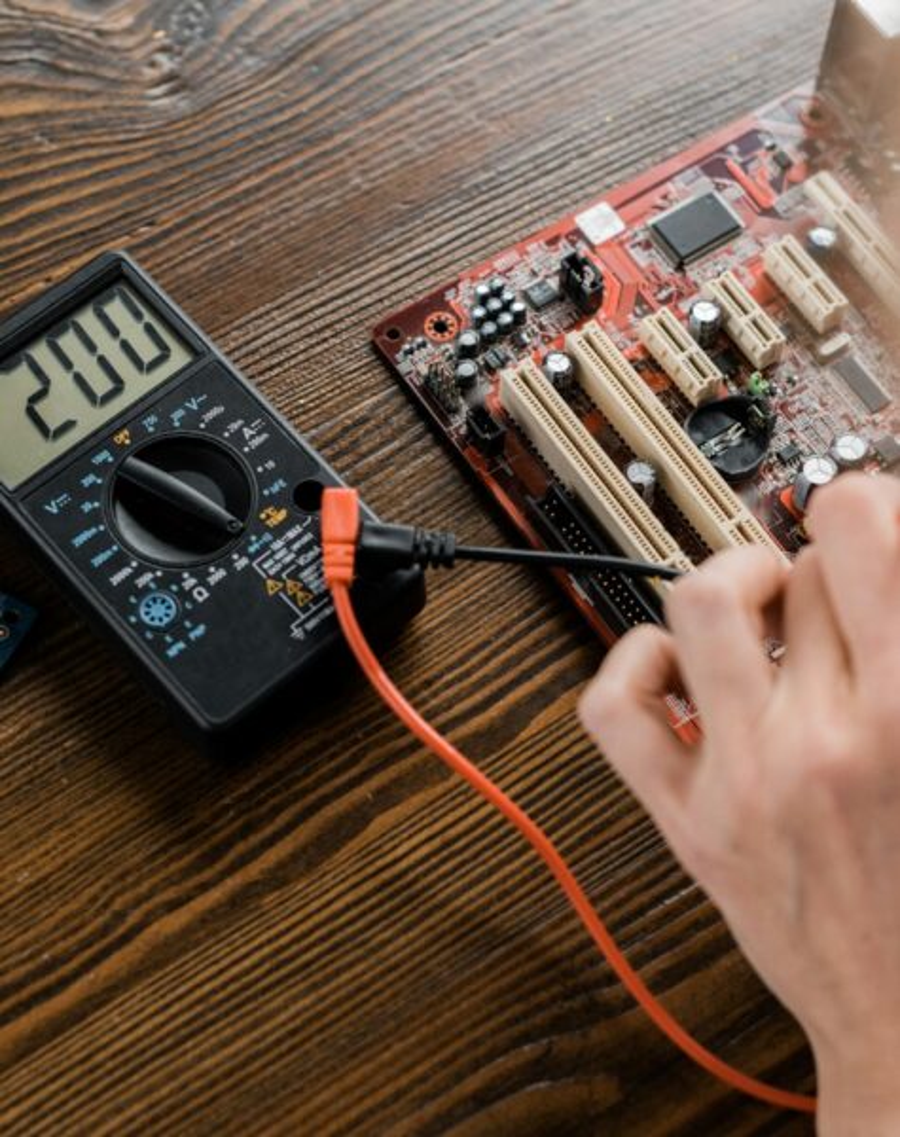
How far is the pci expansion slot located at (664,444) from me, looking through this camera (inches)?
Approximately 21.1 in.

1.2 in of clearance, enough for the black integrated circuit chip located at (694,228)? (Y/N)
Y.

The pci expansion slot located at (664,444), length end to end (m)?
Approximately 0.081 m.

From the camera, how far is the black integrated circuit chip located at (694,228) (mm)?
Approximately 568 mm.

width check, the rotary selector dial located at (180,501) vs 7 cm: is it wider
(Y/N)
N.

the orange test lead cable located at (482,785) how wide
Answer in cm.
Approximately 0.3 cm.

